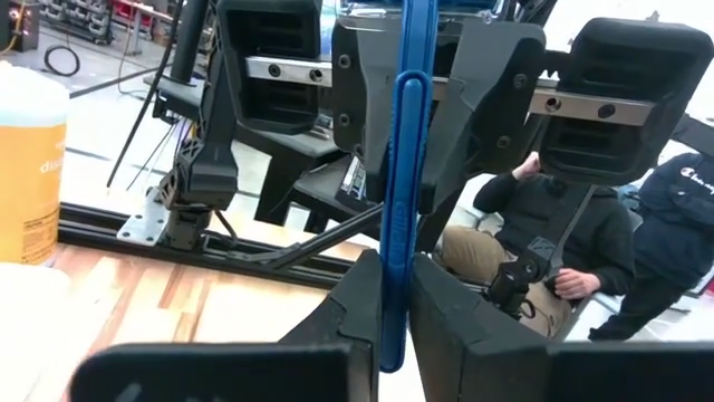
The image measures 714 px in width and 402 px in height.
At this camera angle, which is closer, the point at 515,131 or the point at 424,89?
the point at 424,89

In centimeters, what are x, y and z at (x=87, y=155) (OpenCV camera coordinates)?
(-176.6, -31.5, 231.8)

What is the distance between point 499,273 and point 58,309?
2.236ft

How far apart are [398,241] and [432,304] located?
2.4cm

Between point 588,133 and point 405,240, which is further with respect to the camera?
point 588,133

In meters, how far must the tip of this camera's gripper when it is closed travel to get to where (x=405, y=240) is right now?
0.017

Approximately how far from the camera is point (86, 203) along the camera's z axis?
539 mm

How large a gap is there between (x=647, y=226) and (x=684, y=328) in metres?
0.773

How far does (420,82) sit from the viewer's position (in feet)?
0.279

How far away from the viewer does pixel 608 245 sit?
1391 millimetres

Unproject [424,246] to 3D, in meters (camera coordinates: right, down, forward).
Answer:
(0.107, 0.069, 0.600)

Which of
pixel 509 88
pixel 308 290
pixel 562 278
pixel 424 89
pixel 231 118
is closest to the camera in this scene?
pixel 424 89

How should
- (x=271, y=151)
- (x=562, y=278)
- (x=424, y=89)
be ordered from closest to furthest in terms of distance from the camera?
(x=424, y=89), (x=271, y=151), (x=562, y=278)

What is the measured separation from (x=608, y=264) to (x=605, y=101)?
1.533 m

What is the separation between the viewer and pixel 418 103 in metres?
0.086

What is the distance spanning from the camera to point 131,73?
4050 millimetres

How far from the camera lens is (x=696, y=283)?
167.8cm

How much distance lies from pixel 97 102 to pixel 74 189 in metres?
3.387

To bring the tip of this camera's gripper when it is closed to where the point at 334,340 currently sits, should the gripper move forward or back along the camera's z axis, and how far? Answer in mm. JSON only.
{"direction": "back", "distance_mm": 51}

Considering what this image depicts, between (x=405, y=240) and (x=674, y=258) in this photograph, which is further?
(x=674, y=258)

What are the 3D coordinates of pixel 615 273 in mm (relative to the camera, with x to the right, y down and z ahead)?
(961, 258, 1347)

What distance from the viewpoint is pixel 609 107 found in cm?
14.1

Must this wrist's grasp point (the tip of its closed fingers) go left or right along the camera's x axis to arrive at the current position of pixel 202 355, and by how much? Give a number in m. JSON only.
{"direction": "left", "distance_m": 0.025}

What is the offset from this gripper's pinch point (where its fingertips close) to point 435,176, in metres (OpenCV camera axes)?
(0.010, -0.026, -0.012)

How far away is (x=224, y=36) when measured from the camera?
156 millimetres

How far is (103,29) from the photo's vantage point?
4.166 meters

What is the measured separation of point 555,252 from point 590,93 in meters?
0.598
